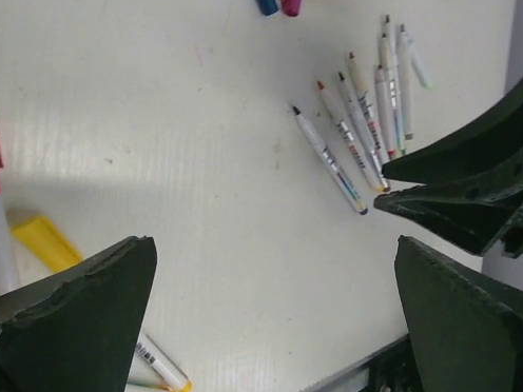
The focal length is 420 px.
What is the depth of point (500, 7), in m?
0.62
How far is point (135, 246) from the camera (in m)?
0.13
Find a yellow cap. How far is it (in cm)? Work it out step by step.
Position in the image: (38, 235)
Endpoints: (35, 255), (58, 232)
Span in the image = √((58 − 35)² + (255 − 232)²) = 33 px
True span ≈ 1.4 cm
Distance = focal length × true span ÷ span in the image = 420 × 1.4 ÷ 33 = 17.8 cm
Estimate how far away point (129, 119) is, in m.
0.21
